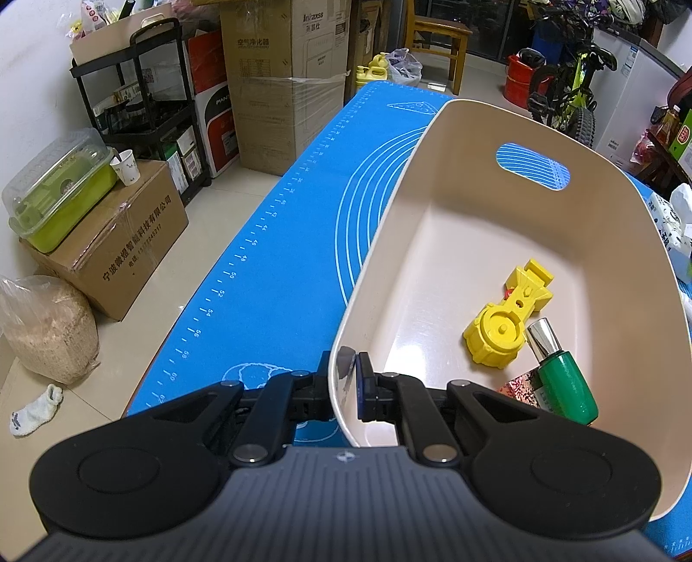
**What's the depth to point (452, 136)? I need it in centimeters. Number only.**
26.5

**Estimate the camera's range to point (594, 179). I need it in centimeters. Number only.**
23.6

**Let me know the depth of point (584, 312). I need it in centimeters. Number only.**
24.9

